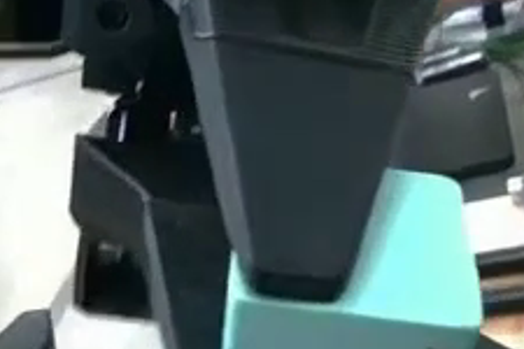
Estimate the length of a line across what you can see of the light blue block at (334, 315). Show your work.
Real span ≈ 3.1 cm
Endpoints: (226, 306), (479, 327)
Span in pixels = sqrt((479 - 226)^2 + (327 - 306)^2) = 254 px
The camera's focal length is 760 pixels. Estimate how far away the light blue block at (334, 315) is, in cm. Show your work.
Distance from the camera = focal length * real span / span in pixels = 760 * 3.1 / 254 = 9.3 cm
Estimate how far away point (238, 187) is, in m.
0.10
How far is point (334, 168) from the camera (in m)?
0.10
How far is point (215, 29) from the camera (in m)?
0.10
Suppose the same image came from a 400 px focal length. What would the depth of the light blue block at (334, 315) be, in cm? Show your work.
Distance from the camera = focal length * real span / span in pixels = 400 * 3.1 / 254 = 4.9 cm
